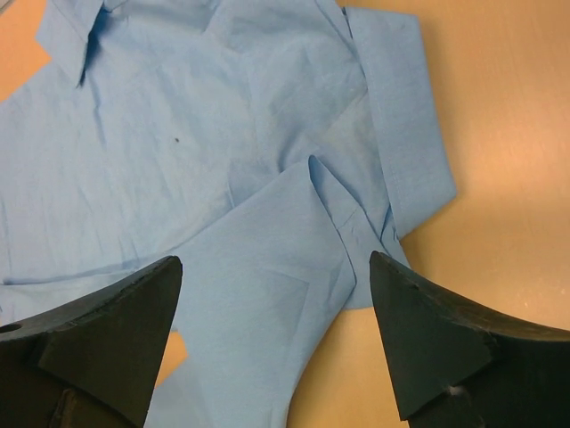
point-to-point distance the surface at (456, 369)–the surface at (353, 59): 0.225 m
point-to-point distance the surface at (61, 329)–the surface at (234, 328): 0.249 m
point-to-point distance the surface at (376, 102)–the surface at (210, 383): 0.293 m
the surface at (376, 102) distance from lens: 0.228 m
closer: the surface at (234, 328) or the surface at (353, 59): The surface at (353, 59)
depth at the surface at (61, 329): 0.073 m
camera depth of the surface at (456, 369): 0.073 m
